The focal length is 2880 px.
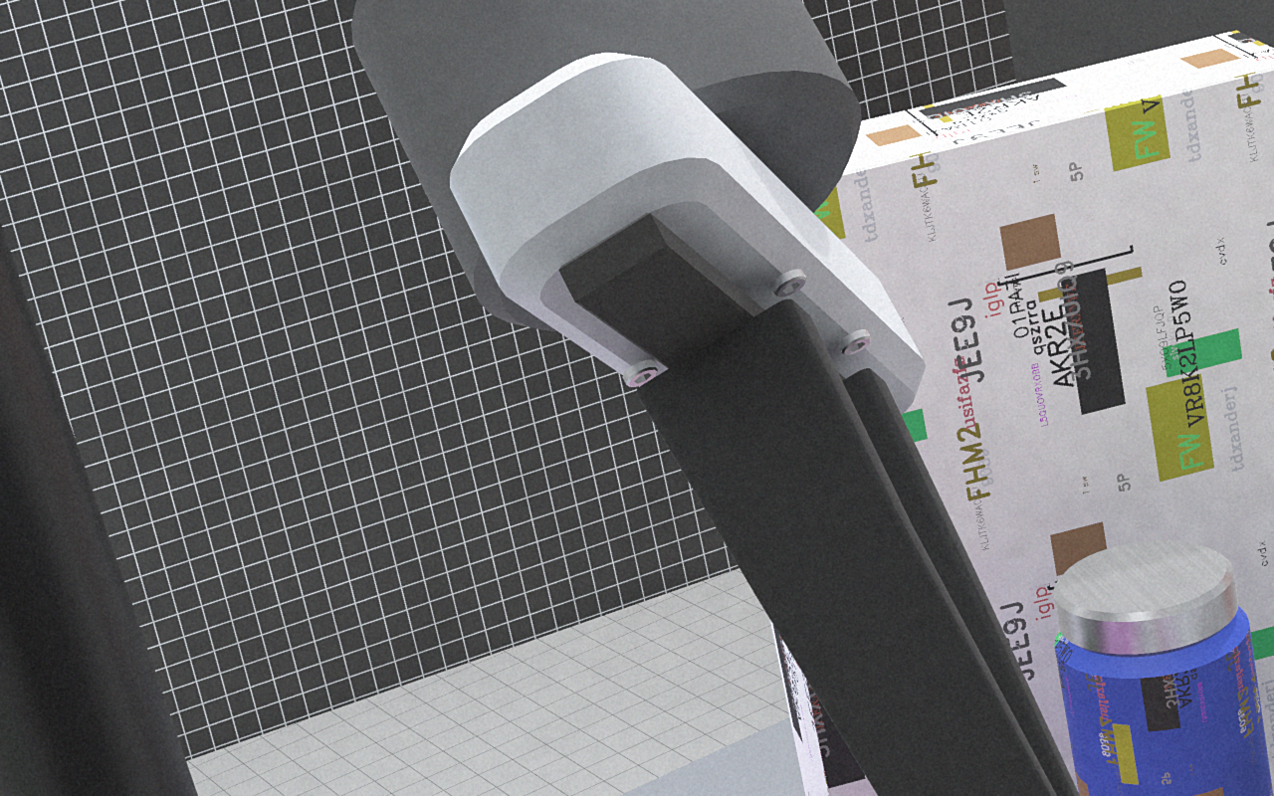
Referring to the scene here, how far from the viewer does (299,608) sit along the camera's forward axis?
3192 millimetres

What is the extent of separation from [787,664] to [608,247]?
0.636 metres

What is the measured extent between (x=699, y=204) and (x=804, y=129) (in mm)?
57

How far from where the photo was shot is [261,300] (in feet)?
10.129

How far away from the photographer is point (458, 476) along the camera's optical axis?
10.572 ft

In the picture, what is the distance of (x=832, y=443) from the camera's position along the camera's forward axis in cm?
38.7

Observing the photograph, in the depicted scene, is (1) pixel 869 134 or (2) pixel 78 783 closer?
(2) pixel 78 783

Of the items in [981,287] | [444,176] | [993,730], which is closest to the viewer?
[993,730]

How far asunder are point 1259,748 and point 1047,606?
9.3 cm

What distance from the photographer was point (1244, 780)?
89.3 centimetres

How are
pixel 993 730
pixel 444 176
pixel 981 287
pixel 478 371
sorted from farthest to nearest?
pixel 478 371, pixel 981 287, pixel 444 176, pixel 993 730

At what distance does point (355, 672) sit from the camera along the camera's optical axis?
3236 millimetres

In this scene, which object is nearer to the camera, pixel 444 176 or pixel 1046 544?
pixel 444 176

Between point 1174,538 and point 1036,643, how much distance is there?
58 millimetres

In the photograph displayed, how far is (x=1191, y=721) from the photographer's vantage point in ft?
2.884

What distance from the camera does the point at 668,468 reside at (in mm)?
3316

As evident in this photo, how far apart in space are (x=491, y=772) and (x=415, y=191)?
2.074 feet

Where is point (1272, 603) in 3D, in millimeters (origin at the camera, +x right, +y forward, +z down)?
(215, 975, 70)

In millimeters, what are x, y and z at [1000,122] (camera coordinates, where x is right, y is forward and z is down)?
(116, 919, -88)

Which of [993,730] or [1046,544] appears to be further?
[1046,544]

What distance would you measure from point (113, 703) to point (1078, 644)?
0.973ft

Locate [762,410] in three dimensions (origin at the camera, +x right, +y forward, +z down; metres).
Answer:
(0.017, 0.390, 0.002)

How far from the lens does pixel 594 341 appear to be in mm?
392
